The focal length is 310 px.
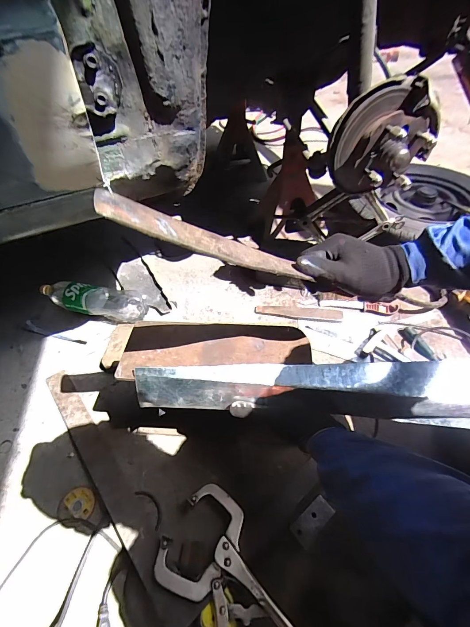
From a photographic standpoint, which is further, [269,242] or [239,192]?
[239,192]

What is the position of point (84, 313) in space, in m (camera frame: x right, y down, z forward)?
(-0.436, -0.001, 0.892)

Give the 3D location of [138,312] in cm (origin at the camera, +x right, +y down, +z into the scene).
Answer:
(-27.9, -0.3, 88.6)

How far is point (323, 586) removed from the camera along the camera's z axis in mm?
483

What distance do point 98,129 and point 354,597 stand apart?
0.781 meters

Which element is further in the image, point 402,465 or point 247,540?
point 247,540

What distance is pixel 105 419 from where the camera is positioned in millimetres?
717

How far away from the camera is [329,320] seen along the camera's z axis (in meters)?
0.898

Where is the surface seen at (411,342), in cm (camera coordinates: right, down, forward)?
(47.4, 7.8, 82.3)

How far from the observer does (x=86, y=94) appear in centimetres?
39.8

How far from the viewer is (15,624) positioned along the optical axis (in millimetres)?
499

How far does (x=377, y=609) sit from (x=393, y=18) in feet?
3.888

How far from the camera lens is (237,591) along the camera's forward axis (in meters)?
0.481

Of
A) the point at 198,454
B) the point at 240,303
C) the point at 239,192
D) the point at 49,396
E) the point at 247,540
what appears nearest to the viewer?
the point at 247,540

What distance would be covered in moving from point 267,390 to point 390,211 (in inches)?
35.39

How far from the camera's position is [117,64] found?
38.8 centimetres

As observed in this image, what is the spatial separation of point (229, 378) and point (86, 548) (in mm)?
415

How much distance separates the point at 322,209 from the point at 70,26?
0.631 meters

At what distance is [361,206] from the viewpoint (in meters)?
1.052

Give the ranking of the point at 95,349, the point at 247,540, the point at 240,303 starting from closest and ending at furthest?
the point at 247,540, the point at 95,349, the point at 240,303

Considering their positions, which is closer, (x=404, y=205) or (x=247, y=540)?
(x=247, y=540)

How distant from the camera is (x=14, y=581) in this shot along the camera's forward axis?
21.08 inches

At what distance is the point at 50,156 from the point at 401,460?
0.555m
